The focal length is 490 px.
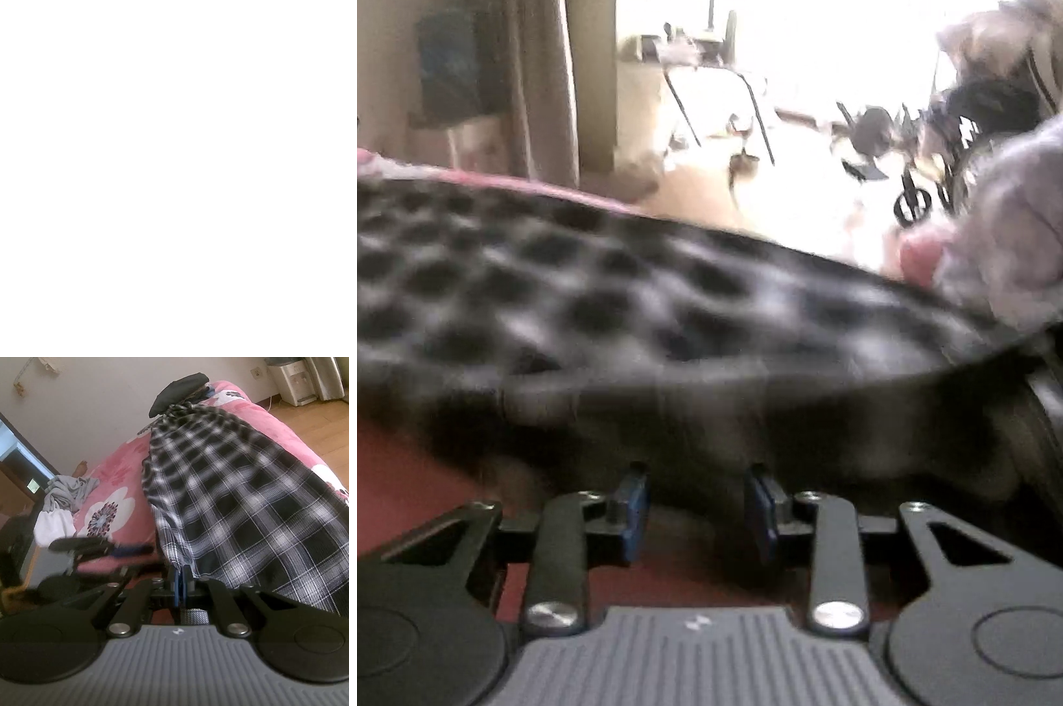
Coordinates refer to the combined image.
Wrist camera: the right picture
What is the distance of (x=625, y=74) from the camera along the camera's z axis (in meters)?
1.71

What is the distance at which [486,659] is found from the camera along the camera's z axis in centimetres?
4.6

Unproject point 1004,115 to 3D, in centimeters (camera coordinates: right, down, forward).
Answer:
(100.2, -80.0, 127.7)

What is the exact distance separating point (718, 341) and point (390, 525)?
7.85 inches

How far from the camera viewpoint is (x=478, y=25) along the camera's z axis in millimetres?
1221

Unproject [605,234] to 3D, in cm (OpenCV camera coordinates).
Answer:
(-8.1, -9.2, 36.3)

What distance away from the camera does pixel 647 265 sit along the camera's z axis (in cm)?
33.0

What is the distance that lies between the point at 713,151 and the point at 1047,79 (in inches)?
61.13

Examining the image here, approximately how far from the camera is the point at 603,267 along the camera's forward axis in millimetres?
327

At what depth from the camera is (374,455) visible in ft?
0.68

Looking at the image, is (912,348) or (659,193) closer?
(912,348)

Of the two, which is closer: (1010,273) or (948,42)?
(1010,273)

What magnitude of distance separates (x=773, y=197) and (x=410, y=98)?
1.44 meters

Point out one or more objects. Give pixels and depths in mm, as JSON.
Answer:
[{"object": "black-and-white checked cotton shirt", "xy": [576, 301], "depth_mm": 296}]

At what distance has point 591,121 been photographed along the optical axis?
1825mm

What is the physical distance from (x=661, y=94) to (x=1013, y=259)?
5.793 ft

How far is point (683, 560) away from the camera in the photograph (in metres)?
0.18

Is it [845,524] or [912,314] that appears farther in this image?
[912,314]
